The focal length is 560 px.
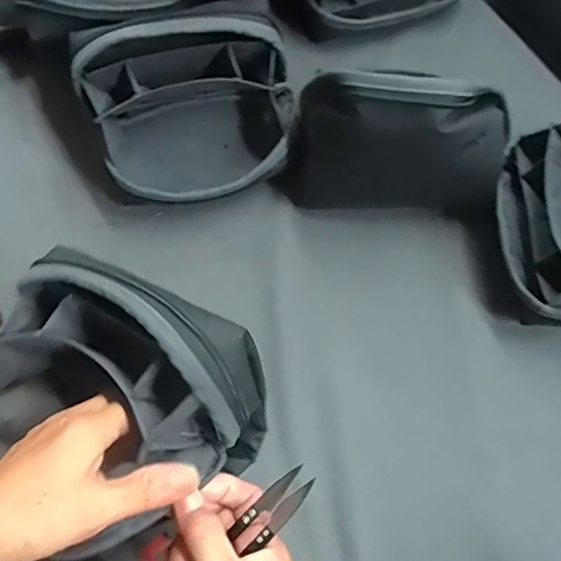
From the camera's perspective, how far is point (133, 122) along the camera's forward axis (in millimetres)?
475

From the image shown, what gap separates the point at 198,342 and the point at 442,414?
0.275 m

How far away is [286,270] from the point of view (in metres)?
0.495

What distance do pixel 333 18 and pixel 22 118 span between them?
30.9cm

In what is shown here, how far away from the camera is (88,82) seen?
437 mm

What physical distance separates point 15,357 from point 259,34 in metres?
0.293

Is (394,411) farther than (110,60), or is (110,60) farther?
(394,411)

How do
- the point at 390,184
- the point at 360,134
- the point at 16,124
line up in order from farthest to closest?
the point at 16,124
the point at 390,184
the point at 360,134

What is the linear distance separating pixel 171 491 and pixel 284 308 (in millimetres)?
239

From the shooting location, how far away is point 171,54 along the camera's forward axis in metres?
0.445

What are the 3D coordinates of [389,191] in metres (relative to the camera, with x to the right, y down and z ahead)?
(0.090, -0.073, 0.461)

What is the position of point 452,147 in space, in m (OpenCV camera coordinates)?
(0.121, -0.093, 0.392)

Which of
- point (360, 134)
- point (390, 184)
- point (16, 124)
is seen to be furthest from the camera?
point (16, 124)

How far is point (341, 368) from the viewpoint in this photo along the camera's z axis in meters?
0.488

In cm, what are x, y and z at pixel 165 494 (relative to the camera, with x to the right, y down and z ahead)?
(-5.7, 10.6, 27.4)

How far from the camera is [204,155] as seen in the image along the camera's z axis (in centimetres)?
50.9

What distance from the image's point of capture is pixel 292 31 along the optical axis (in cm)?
55.8

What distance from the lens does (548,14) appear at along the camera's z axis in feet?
1.833

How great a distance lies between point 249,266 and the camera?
0.497 m

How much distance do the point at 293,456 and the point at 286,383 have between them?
6.0 cm

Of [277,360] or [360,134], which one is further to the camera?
[277,360]

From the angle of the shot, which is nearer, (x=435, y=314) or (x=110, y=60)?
(x=110, y=60)

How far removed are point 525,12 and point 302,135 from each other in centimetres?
30.7
